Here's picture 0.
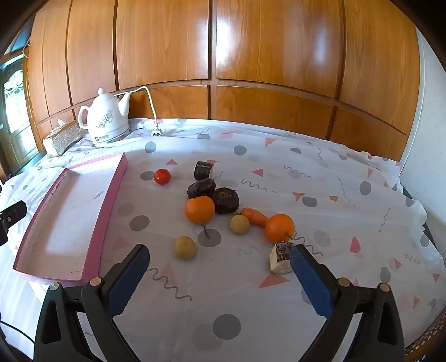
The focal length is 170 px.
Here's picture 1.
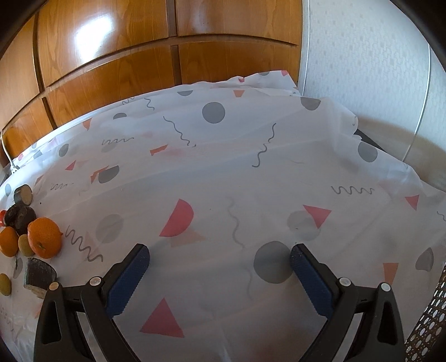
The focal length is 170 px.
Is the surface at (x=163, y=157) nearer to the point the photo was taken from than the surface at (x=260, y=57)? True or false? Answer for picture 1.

True.

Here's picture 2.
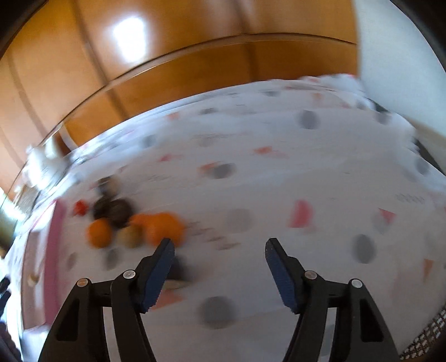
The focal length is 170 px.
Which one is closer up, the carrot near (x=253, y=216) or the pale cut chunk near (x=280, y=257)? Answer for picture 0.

The pale cut chunk.

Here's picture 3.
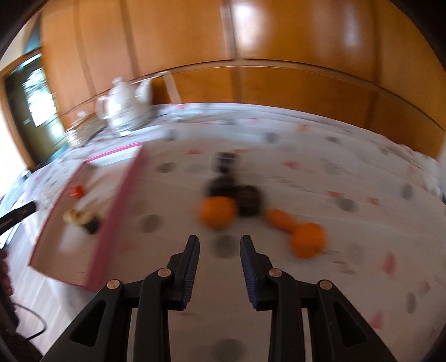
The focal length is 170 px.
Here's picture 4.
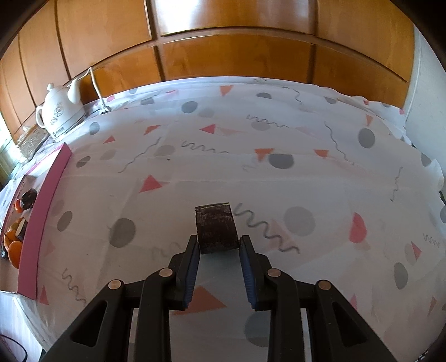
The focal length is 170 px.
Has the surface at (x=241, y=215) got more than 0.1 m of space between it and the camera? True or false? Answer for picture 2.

True.

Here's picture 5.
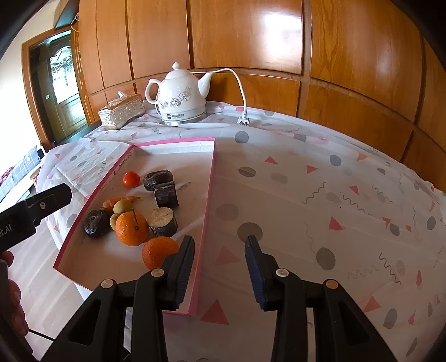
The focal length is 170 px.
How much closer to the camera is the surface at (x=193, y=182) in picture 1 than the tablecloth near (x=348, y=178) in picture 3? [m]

0.079 m.

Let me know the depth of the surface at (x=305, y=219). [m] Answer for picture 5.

0.213 m.

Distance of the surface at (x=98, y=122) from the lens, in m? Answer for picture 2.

0.410 m.

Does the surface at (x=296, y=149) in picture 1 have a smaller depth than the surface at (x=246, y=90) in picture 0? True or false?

True.

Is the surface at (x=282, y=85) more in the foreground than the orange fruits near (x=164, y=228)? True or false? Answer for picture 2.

False.

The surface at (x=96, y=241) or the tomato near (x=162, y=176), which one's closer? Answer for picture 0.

The surface at (x=96, y=241).

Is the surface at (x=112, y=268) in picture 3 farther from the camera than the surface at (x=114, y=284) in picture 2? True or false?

True.

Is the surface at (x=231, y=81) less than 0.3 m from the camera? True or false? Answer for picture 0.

False.

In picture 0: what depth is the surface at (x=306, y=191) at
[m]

0.299 m.

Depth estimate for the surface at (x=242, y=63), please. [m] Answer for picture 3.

0.361 m.

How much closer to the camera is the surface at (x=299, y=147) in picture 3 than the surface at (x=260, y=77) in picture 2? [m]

0.066 m.

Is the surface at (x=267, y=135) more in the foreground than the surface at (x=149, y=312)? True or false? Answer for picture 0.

False.

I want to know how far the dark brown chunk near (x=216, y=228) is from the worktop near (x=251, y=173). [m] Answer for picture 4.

0.085 m.

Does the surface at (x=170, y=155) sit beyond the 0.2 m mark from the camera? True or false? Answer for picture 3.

True.

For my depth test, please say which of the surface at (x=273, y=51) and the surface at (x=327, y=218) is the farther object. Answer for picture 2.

The surface at (x=273, y=51).

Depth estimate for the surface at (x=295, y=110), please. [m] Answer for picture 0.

0.432 m.

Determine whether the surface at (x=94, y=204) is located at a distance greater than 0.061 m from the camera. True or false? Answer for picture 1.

True.

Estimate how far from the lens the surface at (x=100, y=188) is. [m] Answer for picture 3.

0.279 m.

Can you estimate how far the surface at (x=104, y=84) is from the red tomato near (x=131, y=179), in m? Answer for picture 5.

1.031 m.

